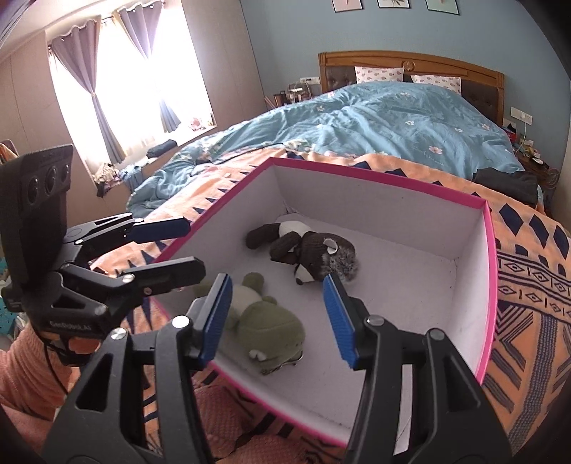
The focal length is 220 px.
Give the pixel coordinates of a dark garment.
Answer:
(506, 182)

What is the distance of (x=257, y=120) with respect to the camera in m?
1.117

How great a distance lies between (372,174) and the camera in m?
0.218

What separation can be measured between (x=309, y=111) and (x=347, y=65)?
2.798ft

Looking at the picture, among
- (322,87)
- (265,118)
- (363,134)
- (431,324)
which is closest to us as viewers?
(431,324)

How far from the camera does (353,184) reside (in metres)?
0.241

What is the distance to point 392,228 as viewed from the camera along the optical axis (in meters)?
0.247

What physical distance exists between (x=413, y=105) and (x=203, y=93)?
198.1cm

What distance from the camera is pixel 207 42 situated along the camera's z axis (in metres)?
1.611

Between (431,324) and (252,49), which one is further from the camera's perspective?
(252,49)

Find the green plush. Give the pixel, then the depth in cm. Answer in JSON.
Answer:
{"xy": [268, 325], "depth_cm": 17.2}

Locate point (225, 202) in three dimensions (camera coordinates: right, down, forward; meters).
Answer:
(-0.061, -0.027, 0.253)

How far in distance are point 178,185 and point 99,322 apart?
840 millimetres

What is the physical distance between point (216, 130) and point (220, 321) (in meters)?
2.445

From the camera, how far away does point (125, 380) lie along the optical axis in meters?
0.045

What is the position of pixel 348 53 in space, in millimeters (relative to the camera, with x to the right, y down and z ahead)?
(598, -1439, 1357)

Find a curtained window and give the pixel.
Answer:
(118, 82)

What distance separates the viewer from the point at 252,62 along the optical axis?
82.00 inches

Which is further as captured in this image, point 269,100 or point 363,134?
point 269,100

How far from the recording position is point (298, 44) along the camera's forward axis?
162.1cm
